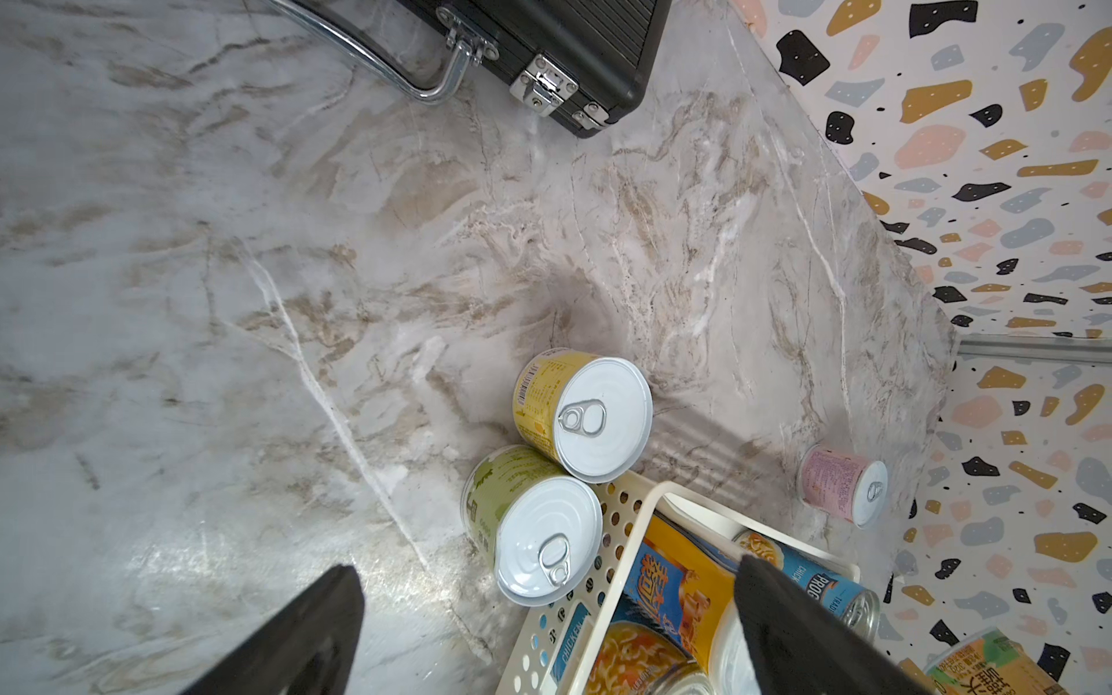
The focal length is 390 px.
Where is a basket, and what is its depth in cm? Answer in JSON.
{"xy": [631, 496], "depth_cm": 25.9}
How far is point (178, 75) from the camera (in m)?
0.18
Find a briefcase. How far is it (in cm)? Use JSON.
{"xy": [569, 54], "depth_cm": 20.5}
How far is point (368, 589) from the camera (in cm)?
24.5
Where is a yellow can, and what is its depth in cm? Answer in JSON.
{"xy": [581, 394], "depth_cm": 23.4}
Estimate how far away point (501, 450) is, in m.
0.27
